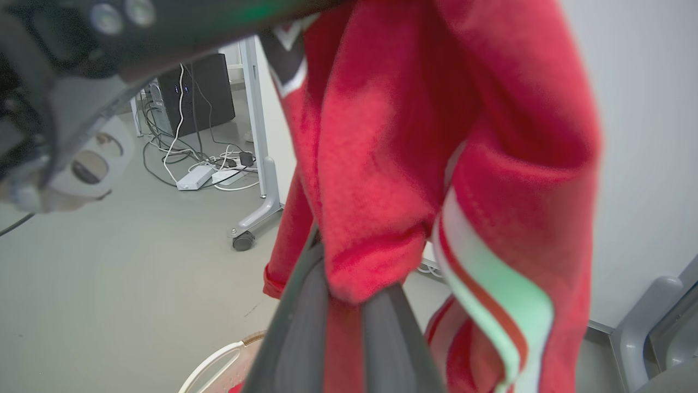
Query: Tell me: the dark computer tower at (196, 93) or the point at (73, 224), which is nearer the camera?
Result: The point at (73, 224)
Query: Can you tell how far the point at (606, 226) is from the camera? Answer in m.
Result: 0.459 m
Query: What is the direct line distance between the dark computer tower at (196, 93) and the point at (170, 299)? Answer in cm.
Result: 138.7 cm
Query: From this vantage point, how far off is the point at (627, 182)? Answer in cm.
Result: 41.6 cm
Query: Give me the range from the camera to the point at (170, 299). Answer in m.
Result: 0.651 m
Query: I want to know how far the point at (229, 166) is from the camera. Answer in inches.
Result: 49.0 in
